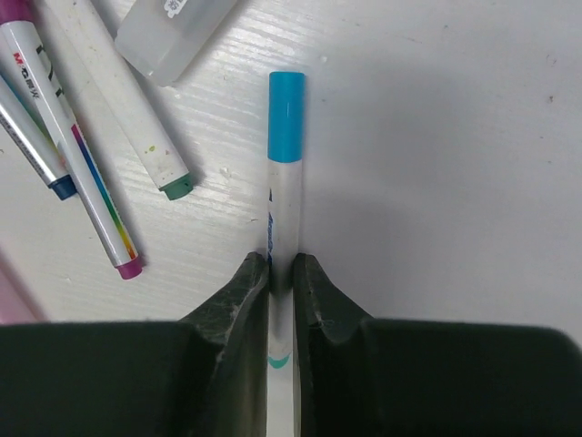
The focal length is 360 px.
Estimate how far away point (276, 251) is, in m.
0.138
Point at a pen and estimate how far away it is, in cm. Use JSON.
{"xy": [285, 86], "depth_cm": 11.8}
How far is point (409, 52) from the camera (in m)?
0.121
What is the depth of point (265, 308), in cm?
12.1
